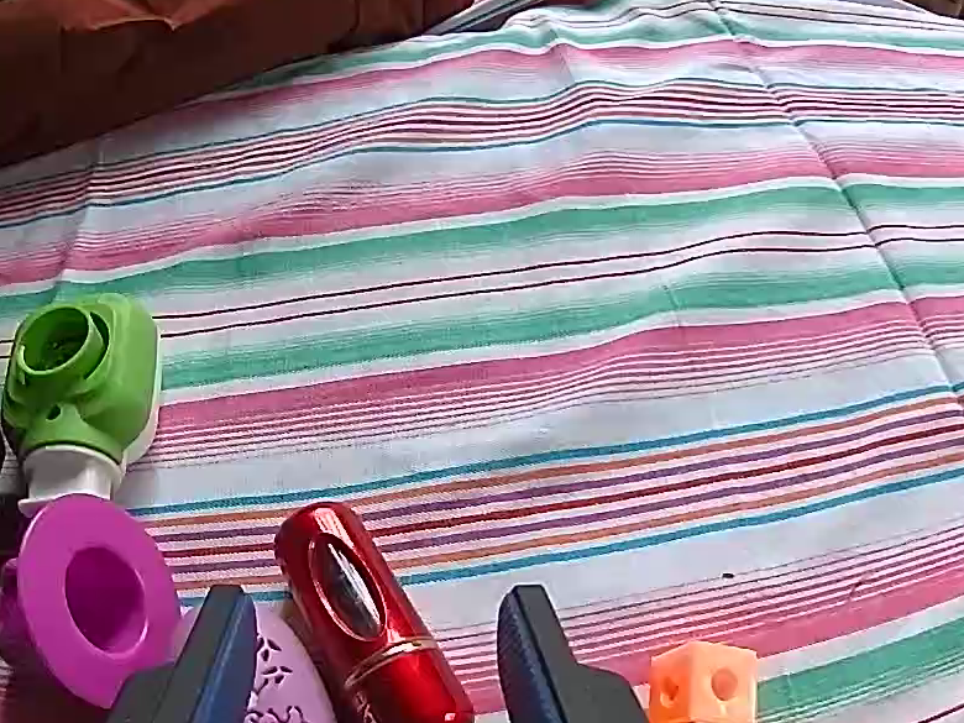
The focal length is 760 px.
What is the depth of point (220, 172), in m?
0.315
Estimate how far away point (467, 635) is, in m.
0.191
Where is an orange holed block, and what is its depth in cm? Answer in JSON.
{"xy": [703, 685], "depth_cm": 15.2}
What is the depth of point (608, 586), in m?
0.193
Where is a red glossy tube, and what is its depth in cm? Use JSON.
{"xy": [388, 674], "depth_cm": 16.7}
